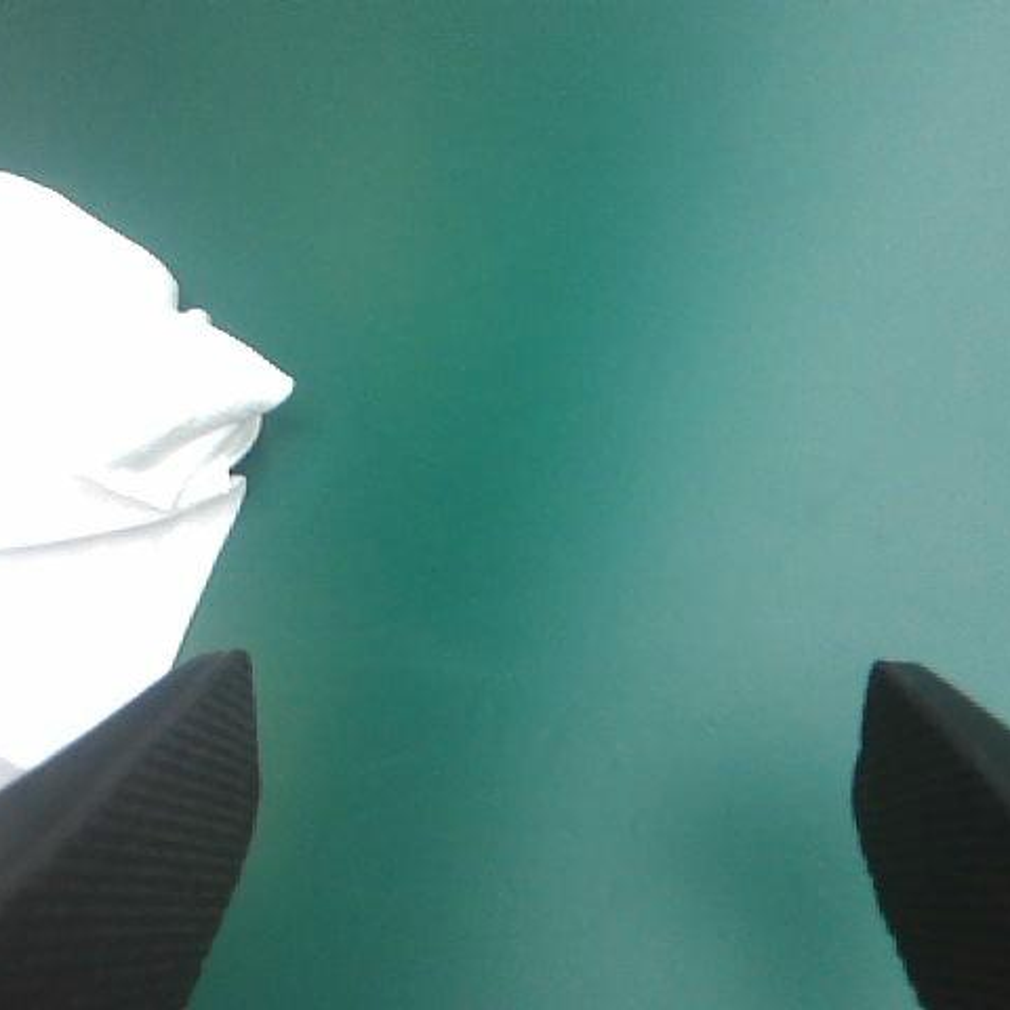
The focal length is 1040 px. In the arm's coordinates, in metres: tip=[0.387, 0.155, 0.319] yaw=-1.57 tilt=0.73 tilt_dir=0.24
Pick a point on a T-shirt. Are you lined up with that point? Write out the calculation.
T-shirt: pixel (26, 463)
Spot straight below the gripper: (696, 795)
Gap right in the picture ≈ -0.253 m
Gap up in the picture ≈ 0.119 m
Picture right, in the arm's axes = (cos(yaw), sin(yaw)) = (cos(-1.57), sin(-1.57)) = (0.001, -1.000)
Picture up, in the arm's axes = (-sin(yaw), cos(yaw)) = (1.000, 0.001)
Move = gap right * picture right + gap up * picture up = -0.253 * (0.001, -1.000) + 0.119 * (1.000, 0.001) = (0.119, 0.253) m
Target = tip + move = (0.387, 0.155) + (0.119, 0.253) = (0.506, 0.408) m
Length of the move = sqrt(0.119^2 + 0.253^2) = 0.280 m
Lined up (within 0.02 m)? 0.280 >= 0.02, so no
